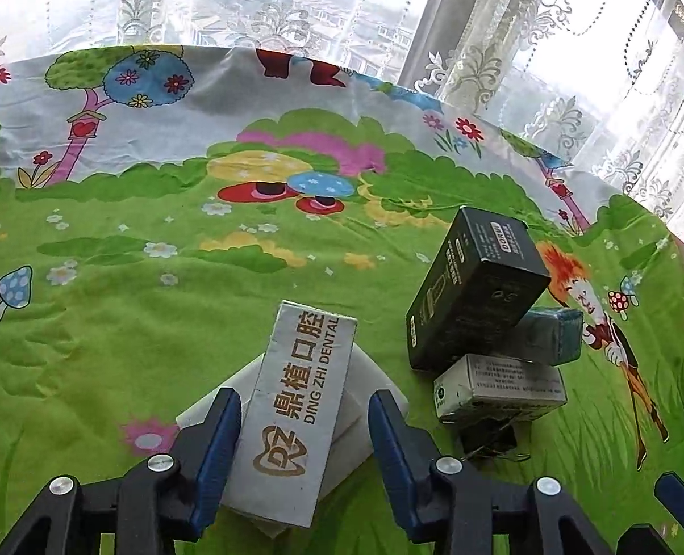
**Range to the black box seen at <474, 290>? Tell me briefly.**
Depth: 14 centimeters.

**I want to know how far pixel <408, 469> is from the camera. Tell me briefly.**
8 centimeters.

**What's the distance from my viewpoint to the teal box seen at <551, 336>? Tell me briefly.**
The camera is 15 centimeters from the teal box seen at <551, 336>.

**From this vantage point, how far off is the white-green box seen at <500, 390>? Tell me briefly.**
It's 15 centimeters away.

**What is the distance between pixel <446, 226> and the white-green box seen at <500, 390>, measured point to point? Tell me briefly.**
Looks like 18 centimeters.

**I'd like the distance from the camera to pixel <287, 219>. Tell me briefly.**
It's about 24 centimeters away.

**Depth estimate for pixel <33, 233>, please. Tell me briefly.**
16 centimeters from the camera.

